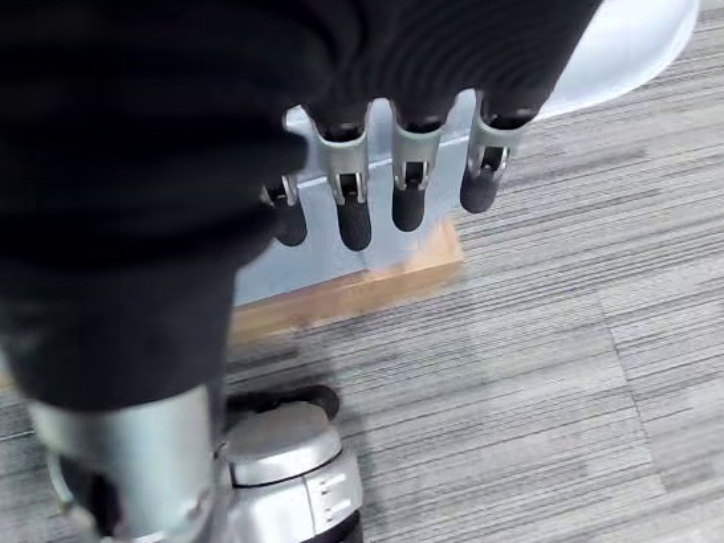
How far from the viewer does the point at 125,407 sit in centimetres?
7.3

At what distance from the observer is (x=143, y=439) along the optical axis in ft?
0.264

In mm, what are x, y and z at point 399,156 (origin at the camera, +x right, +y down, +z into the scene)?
(14, -44, 163)

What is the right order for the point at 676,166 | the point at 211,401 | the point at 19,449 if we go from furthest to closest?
the point at 676,166
the point at 19,449
the point at 211,401

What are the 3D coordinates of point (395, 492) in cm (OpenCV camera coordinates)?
(4.8, 31.3, 57.9)

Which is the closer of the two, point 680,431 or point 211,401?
point 211,401

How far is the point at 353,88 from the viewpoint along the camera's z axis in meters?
0.076

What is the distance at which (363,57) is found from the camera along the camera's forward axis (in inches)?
2.72

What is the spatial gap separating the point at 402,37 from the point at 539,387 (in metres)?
0.645

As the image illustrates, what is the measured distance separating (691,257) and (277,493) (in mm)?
711

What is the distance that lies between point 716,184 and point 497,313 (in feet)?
1.374

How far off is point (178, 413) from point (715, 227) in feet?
2.794

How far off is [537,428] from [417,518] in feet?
0.714

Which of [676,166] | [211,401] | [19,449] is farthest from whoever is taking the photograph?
[676,166]

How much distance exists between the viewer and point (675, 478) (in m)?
0.610

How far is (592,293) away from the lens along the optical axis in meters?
0.652

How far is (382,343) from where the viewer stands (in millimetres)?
618

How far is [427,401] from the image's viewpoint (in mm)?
605

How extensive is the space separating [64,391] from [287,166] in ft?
0.171

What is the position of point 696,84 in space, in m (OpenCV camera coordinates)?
(0.544, -0.304, 0.704)

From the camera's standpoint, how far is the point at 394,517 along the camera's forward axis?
571 mm
